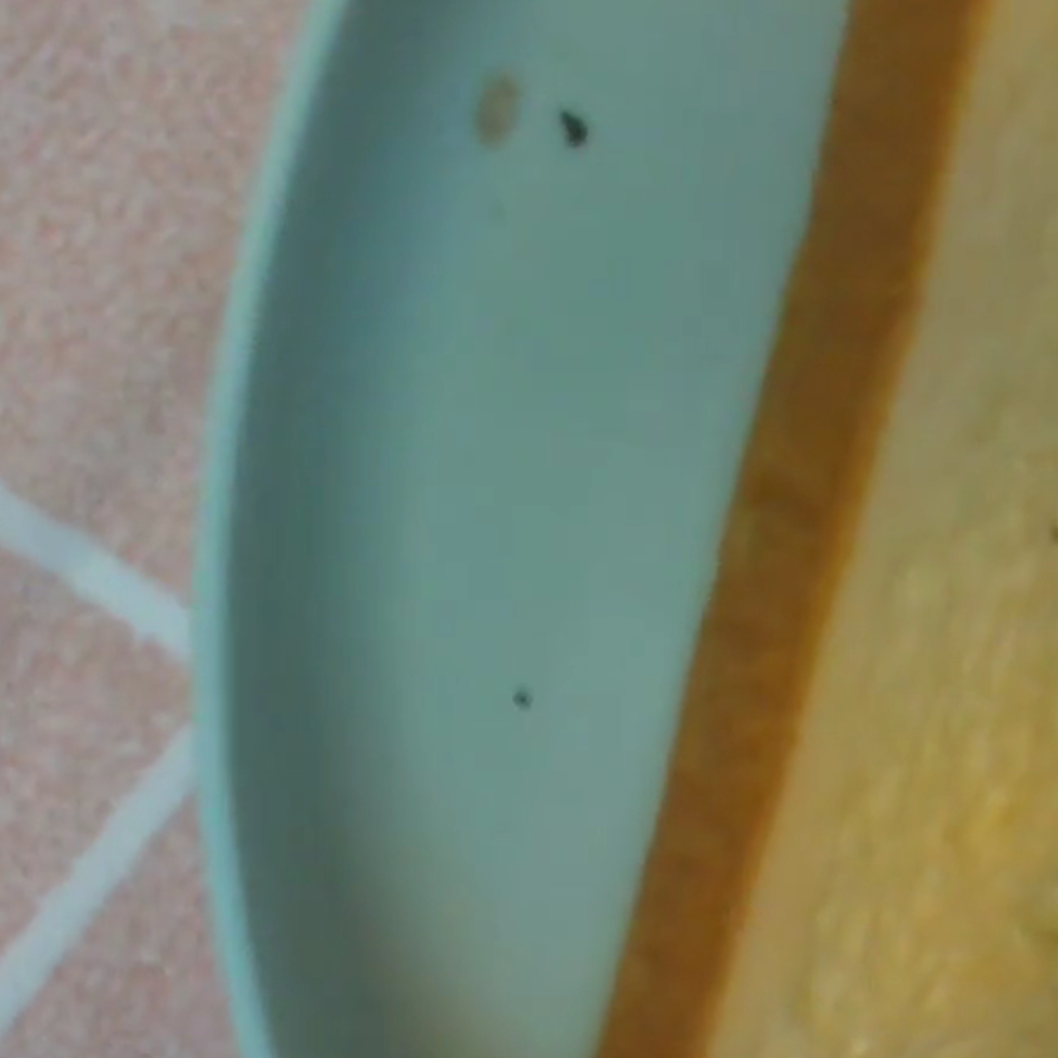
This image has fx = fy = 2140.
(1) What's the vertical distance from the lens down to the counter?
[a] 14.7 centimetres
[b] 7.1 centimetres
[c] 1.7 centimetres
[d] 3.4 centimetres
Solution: [a] 14.7 centimetres
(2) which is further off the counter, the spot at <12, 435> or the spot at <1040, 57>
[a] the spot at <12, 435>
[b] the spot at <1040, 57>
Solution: [b] the spot at <1040, 57>
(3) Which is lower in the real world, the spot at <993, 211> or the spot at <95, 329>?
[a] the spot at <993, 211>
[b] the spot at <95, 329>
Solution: [b] the spot at <95, 329>
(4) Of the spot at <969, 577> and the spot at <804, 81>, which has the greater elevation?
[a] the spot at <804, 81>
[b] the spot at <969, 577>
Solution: [b] the spot at <969, 577>
